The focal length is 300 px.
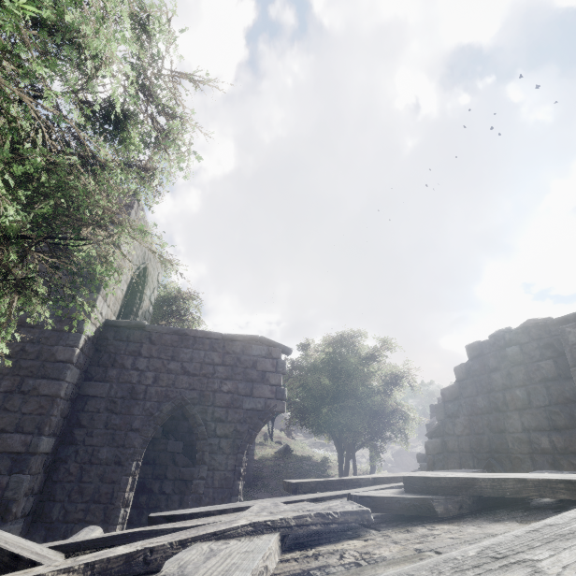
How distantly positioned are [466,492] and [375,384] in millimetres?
14322

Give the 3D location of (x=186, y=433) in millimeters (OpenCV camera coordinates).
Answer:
(-3882, 5560, 11364)

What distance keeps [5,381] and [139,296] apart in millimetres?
5858

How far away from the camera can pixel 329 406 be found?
1626cm

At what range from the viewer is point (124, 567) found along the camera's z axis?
159 centimetres

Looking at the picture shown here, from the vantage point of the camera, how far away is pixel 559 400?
5.71 m

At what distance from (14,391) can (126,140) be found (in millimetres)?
7275

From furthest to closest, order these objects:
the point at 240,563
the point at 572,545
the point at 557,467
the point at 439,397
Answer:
the point at 439,397 > the point at 557,467 > the point at 240,563 > the point at 572,545

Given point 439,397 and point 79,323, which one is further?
point 439,397

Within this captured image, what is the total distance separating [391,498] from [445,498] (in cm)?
39

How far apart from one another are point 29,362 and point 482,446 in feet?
37.3

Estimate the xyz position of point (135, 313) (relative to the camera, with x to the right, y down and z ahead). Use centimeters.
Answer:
(-642, 110, 1250)

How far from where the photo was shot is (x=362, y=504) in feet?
7.52

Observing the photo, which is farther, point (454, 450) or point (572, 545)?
point (454, 450)

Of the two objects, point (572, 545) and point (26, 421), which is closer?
point (572, 545)

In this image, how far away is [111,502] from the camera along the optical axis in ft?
24.8

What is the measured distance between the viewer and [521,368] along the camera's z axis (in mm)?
6526

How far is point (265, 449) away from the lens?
106ft

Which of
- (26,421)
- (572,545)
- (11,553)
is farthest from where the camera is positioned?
(26,421)

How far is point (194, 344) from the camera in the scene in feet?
32.2

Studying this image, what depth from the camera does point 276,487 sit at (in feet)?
65.5

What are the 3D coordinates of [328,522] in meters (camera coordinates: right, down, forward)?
(0.26, 1.53, 1.94)

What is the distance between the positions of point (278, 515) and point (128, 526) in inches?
430
